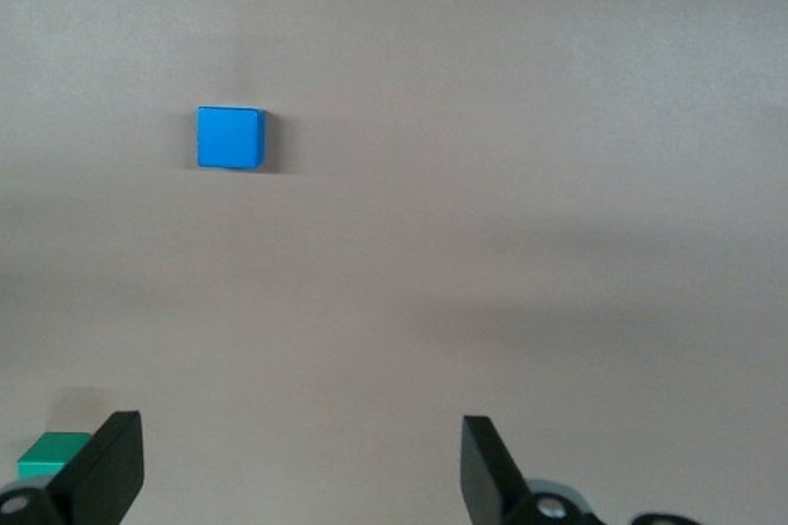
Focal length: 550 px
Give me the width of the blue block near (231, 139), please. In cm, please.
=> 5.4 cm
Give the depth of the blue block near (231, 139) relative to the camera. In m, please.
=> 0.440 m
